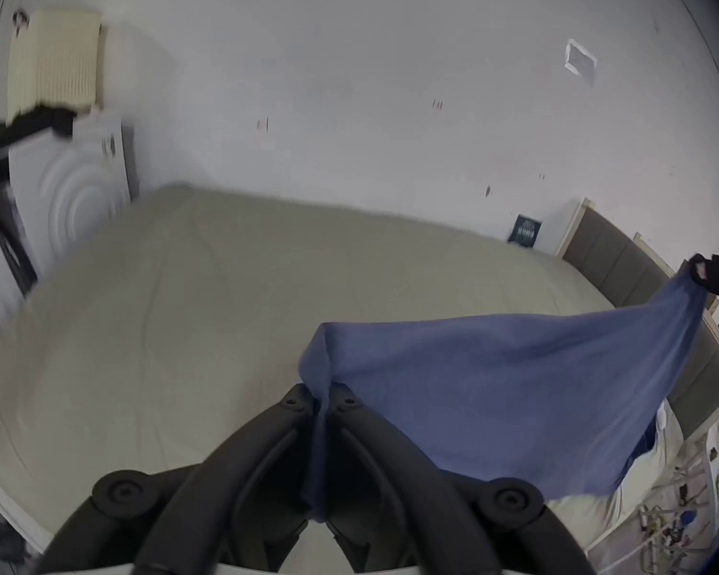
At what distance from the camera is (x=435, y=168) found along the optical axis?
1008 millimetres

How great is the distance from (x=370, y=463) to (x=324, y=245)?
70.5 cm

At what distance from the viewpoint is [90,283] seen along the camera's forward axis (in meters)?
0.405

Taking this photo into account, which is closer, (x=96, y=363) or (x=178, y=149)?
(x=96, y=363)

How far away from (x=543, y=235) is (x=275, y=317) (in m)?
1.394

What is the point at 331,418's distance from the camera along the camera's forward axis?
8.8 centimetres

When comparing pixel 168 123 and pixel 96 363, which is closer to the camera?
pixel 96 363

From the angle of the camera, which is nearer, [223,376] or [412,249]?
[223,376]

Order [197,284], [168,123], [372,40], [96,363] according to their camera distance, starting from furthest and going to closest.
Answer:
[168,123], [372,40], [197,284], [96,363]

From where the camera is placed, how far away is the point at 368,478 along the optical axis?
0.068 meters

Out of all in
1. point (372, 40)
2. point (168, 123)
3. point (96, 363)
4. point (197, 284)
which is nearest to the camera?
point (96, 363)

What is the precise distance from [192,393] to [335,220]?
2.268 ft

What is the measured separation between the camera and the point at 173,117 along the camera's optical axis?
0.765 m

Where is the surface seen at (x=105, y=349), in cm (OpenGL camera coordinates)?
(-44.1, -12.1, -32.6)

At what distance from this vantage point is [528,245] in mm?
1261

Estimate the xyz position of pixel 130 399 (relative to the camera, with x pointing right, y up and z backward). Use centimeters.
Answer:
(-34.2, -18.2, -29.0)

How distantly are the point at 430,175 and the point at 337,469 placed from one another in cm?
111.6

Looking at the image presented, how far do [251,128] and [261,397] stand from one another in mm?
947

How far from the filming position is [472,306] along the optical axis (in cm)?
67.7

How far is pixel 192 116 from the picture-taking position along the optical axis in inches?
30.75

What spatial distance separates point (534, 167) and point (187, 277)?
4.556ft

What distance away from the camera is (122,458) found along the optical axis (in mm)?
225

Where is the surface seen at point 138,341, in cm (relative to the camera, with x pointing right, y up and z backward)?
(-38.4, -10.4, -36.5)
